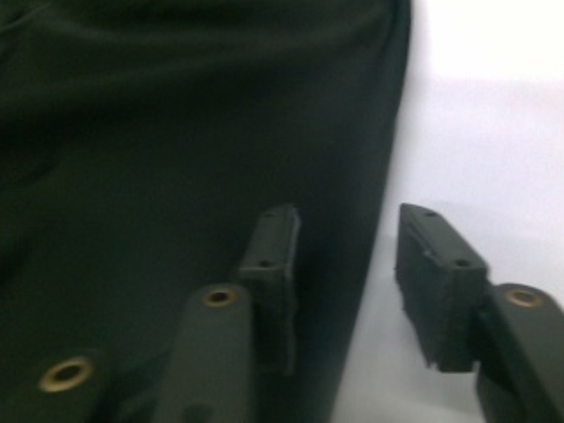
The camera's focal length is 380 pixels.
- In this picture, how far from the camera is the cloth located at [117, 131]?
- 159 millimetres
- Is the surface at [490, 393] out past 40 millimetres from the camera? (Y/N)
- Y
- Please compare the surface at [99, 32] and the surface at [247, 136] and say which is nearer to the camera.
- the surface at [247, 136]
- Need the farther of the surface at [353, 194] and the surface at [420, 304] from the camera.
- the surface at [353, 194]
- Estimate, in the real 3D scene, the distance from the surface at [420, 304] to the surface at [247, 136].
- 87 millimetres
- Which is nearer to us in this shot, the surface at [434, 27] or the surface at [342, 282]?
- the surface at [342, 282]
- The surface at [99, 32] from the cloth located at [117, 131], distance?
- 60 millimetres
